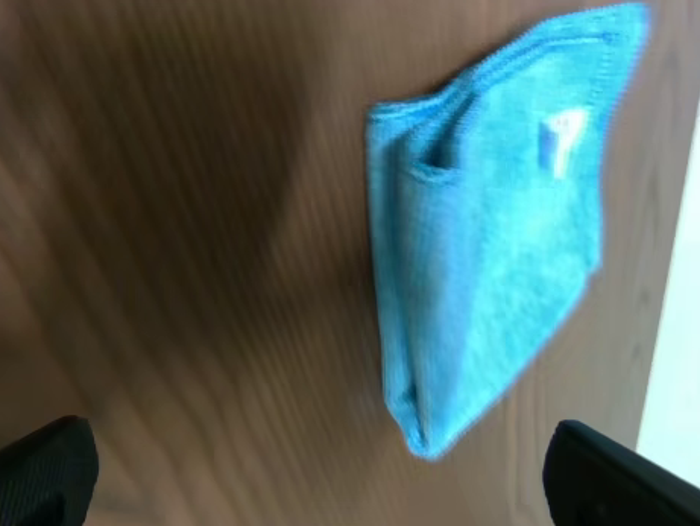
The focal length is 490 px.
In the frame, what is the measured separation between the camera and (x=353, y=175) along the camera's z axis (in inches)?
6.66

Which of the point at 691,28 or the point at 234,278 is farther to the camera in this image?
the point at 691,28

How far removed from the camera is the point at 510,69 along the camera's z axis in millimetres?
194

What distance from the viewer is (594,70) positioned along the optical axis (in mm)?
219

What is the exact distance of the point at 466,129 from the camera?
185 mm

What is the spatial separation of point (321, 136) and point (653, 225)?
42.6 cm

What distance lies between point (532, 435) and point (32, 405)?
36.4 centimetres

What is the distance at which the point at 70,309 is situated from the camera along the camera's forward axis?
0.11m

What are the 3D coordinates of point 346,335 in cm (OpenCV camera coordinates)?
(-0.2, 2.8, 19.1)

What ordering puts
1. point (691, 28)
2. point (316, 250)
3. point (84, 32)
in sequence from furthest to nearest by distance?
1. point (691, 28)
2. point (316, 250)
3. point (84, 32)

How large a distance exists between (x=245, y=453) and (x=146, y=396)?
50mm

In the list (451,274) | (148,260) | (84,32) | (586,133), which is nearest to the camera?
(84,32)

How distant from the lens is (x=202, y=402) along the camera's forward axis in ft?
0.49

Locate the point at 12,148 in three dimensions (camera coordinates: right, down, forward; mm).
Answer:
(-69, -24, 96)

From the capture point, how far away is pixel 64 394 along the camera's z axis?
0.12m

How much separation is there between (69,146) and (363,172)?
0.314 ft

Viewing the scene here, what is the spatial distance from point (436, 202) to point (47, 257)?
0.12 metres

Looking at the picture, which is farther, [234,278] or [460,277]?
[460,277]

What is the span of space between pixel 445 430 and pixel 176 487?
11.5 cm

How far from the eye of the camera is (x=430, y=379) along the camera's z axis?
0.20 meters

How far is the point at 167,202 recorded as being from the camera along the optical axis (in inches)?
4.88

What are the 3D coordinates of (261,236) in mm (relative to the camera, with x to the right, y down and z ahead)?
(-27, -8, 148)

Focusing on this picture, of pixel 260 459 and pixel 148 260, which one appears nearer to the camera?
pixel 148 260
